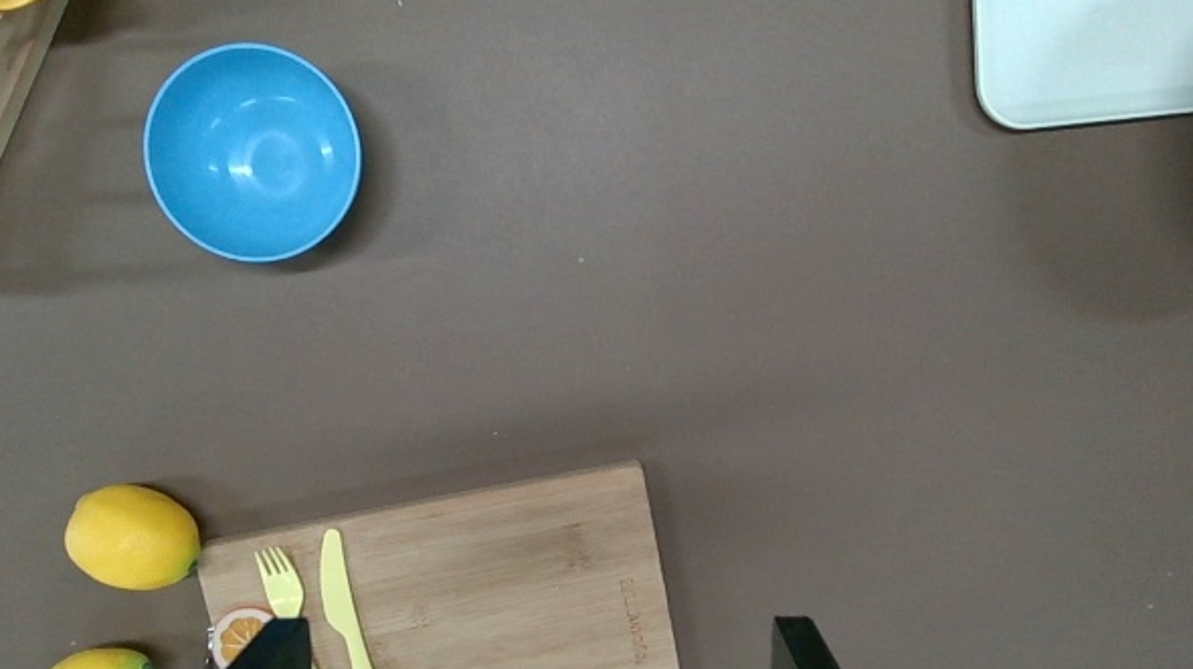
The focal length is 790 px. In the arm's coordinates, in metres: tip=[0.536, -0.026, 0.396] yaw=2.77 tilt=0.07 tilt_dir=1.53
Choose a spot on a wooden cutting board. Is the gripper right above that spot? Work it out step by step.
Wooden cutting board: at (512, 603)
Going straight down, the gripper lands at: (566, 341)
Gap right in the picture ~ -0.042 m
Gap up in the picture ~ -0.189 m
Picture right, in the arm's axes = (cos(yaw), sin(yaw)) = (cos(2.77), sin(2.77)) = (-0.932, 0.363)
Picture up, in the arm's axes = (-sin(yaw), cos(yaw)) = (-0.363, -0.932)
Move = gap right * picture right + gap up * picture up = -0.042 * (-0.932, 0.363) + (-0.189) * (-0.363, -0.932) = (0.108, 0.161) m
Goal = tip + move = (0.536, -0.026) + (0.108, 0.161) = (0.644, 0.135) m
Length of the move = sqrt(0.108**2 + 0.161**2) = 0.194 m
Lined up (within 0.02 m)? 0.194 >= 0.02, so no
